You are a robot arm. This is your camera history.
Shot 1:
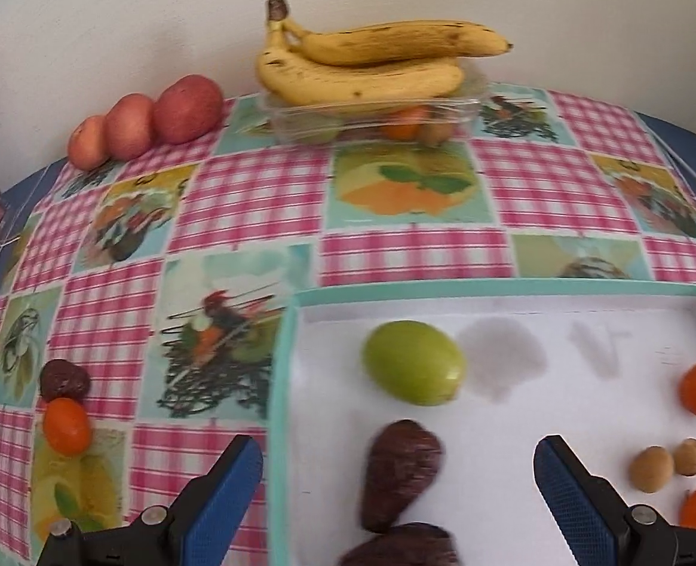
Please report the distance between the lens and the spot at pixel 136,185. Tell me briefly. Maybe 32.4 cm.
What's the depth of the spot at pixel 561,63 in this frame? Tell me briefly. Estimated at 33.5 cm.
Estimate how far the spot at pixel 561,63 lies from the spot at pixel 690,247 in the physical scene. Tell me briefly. Close to 27.1 cm.
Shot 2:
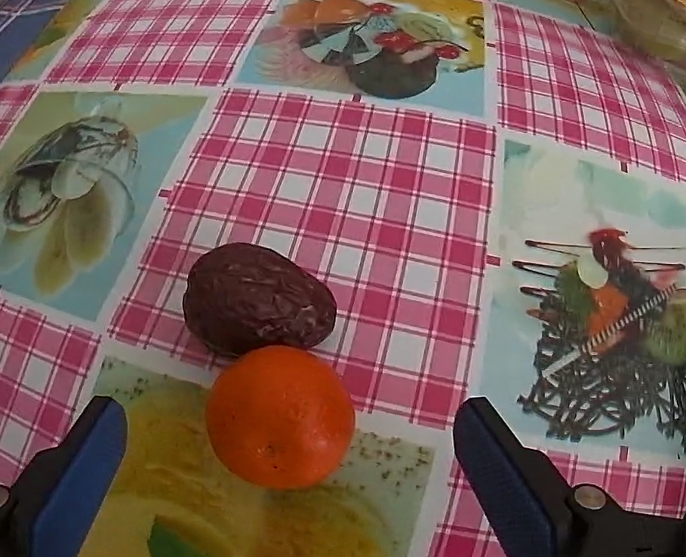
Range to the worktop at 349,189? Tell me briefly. 17.4 cm or so.
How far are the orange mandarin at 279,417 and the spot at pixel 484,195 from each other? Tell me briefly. Somewhere around 11.6 cm.
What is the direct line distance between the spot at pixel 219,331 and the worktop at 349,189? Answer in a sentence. I'd say 7.8 cm.
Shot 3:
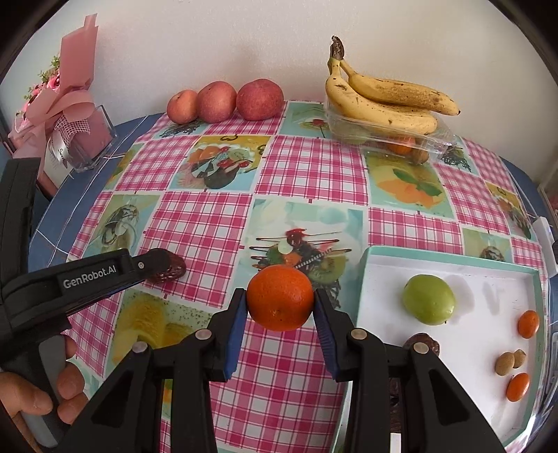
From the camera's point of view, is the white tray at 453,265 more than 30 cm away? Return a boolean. False
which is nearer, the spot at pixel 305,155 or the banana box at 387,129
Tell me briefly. The banana box at 387,129, it seems.
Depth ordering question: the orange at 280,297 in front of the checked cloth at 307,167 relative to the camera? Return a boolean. True
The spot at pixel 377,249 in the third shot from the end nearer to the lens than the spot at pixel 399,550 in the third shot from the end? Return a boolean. False
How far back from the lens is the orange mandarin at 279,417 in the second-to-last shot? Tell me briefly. Roughly 10.6 cm from the viewpoint.
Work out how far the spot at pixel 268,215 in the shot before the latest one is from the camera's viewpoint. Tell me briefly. 16.9 cm from the camera.
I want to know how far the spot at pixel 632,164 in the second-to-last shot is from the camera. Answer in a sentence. It's roughly 17.7 cm from the lens.
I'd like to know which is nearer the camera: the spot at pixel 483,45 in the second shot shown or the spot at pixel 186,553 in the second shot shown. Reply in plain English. The spot at pixel 186,553 in the second shot shown, it seems.
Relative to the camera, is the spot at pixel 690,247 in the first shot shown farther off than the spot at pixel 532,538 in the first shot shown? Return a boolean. True
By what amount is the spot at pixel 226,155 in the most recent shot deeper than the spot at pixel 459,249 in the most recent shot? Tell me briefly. Approximately 9.2 cm.
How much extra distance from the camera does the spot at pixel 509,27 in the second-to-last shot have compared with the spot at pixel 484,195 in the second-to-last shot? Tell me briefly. Close to 4.9 cm.
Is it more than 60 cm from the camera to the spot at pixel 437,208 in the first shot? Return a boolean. False
